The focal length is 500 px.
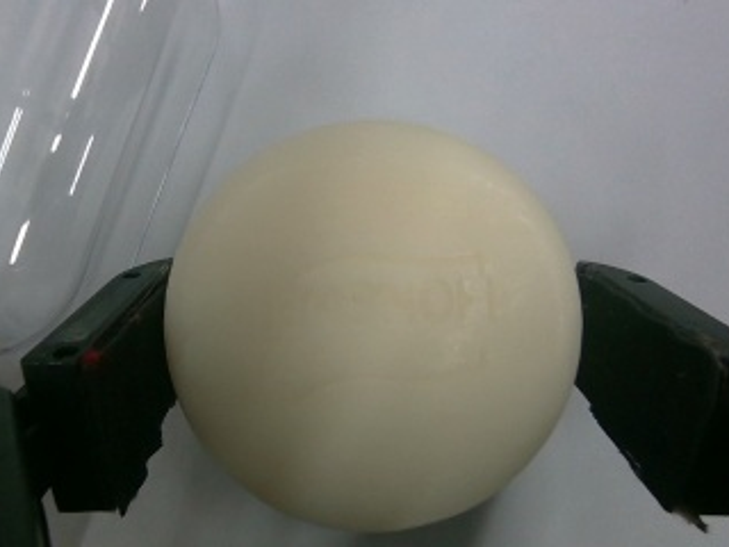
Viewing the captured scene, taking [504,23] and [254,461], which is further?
[504,23]

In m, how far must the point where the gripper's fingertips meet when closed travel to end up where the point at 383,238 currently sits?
0.044

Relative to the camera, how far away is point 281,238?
71 millimetres

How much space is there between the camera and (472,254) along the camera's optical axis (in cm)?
7.3

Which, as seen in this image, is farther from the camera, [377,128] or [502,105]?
[502,105]

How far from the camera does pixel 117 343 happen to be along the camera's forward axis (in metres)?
0.065

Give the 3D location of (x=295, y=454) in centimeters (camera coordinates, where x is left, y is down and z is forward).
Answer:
(1.0, 2.6, 7.1)

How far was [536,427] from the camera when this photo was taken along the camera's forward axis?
74 millimetres

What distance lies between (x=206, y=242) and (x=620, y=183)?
0.294 ft

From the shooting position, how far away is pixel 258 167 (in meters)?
0.066

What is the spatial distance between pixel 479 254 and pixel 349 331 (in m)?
0.022

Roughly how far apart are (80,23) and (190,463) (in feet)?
0.326

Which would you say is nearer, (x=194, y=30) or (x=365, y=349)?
(x=365, y=349)

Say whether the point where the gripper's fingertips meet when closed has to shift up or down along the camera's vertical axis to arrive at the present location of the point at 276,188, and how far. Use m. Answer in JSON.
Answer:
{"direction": "up", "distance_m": 0.020}

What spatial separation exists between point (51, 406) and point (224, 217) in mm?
33

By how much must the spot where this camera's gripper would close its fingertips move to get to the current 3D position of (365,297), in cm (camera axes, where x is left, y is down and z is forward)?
(0.2, -0.4, -4.3)

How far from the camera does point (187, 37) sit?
0.345 feet

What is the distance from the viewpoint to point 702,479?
6.8cm

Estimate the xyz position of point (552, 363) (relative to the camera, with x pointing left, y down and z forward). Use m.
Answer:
(-0.027, 0.013, 0.074)

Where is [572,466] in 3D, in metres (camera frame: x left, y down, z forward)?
(-0.046, 0.042, 0.111)

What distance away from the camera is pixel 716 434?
66 millimetres

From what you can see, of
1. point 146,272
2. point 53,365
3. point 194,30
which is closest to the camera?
point 53,365

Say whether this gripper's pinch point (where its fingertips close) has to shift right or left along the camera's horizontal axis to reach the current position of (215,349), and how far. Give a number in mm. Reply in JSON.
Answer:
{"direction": "left", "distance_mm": 24}

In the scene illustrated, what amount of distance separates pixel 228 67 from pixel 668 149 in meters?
0.097

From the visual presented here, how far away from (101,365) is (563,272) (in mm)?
65

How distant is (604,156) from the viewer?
0.111 meters

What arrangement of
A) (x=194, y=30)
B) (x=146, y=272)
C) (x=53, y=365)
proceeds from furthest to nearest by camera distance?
(x=194, y=30) → (x=146, y=272) → (x=53, y=365)
